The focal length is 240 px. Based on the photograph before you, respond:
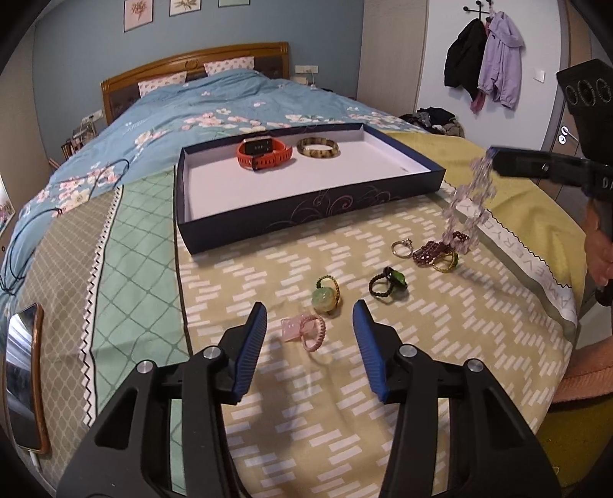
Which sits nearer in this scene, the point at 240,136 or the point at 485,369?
the point at 485,369

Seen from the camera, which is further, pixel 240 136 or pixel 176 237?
pixel 240 136

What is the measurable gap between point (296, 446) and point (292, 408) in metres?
0.02

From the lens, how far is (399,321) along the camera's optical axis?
0.14 meters

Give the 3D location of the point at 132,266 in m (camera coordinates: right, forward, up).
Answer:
(-0.153, 0.162, -0.017)

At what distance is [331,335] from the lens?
0.14 meters

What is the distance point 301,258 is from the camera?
0.591 ft

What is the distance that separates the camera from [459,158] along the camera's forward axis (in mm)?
371

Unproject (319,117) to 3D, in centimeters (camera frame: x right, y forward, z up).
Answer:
(4.2, 85.1, 52.2)

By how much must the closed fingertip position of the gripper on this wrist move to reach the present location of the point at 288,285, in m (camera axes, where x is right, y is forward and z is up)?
(-0.014, 0.031, 0.008)

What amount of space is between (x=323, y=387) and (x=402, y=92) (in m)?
2.41

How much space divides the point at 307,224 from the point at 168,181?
20.6 centimetres

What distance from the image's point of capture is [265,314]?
0.380 ft

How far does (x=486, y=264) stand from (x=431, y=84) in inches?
81.04

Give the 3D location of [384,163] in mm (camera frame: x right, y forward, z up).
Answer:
(110, 316, 121)

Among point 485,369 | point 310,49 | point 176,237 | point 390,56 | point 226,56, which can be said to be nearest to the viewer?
point 485,369

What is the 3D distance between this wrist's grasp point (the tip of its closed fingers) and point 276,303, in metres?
0.03

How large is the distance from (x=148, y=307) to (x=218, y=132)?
52.8 cm

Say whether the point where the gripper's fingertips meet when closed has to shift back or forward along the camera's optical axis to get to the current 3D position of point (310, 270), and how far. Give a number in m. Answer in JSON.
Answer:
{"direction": "forward", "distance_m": 0.041}

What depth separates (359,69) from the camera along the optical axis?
2.11 metres

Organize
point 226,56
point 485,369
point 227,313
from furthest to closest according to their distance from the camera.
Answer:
point 226,56 → point 227,313 → point 485,369

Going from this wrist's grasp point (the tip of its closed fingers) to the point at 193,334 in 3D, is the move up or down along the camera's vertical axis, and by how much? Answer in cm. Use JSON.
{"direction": "down", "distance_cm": 1.9}

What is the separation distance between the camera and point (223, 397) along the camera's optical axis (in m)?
0.06

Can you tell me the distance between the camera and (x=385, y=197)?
0.23 meters

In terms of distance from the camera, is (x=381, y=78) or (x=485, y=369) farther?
(x=381, y=78)

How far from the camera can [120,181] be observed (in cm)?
40.8

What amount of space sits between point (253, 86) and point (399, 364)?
72.46 inches
